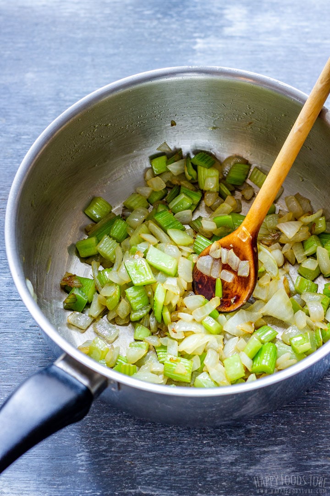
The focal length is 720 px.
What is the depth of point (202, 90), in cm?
50.9
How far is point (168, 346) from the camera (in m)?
0.475
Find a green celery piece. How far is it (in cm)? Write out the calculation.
Position in the image: (159, 301)
Edge pixels: (157, 321), (160, 283)
Apparent span = √((160 - 157)² + (321 - 283)²) = 38 px
Real span ≈ 2.6 cm
Distance from the camera = focal length × real span / apparent span = 720 × 2.6 / 38 = 49.3 cm
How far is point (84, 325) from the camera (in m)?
0.495
